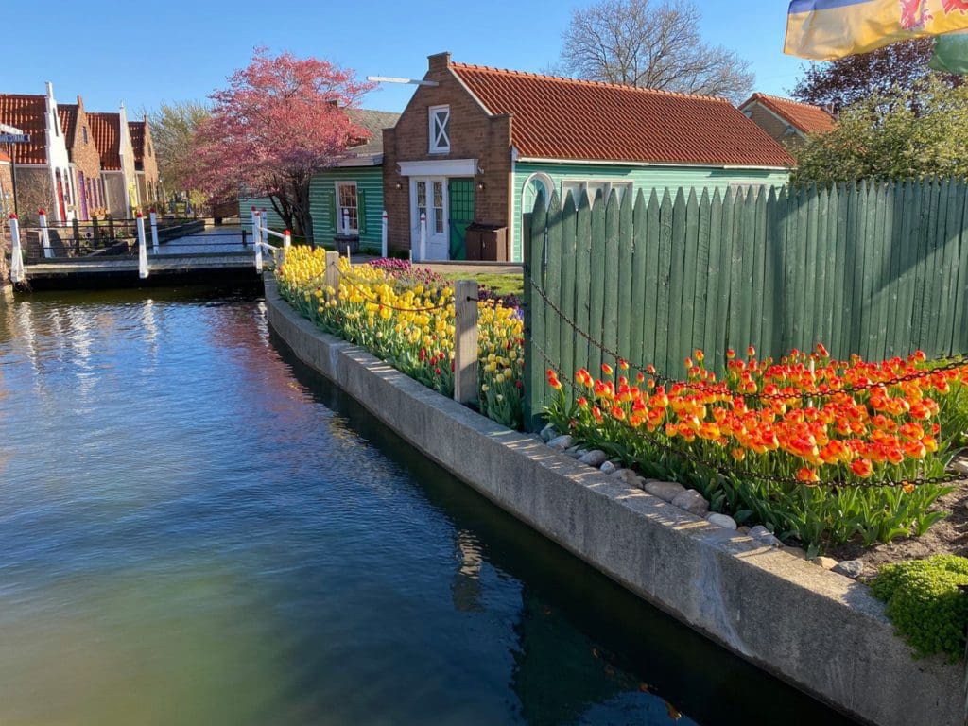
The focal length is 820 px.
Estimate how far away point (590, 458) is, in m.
5.137
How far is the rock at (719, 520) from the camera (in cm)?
416.0
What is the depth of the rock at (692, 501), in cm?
437.9
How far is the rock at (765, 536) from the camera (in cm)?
397.3
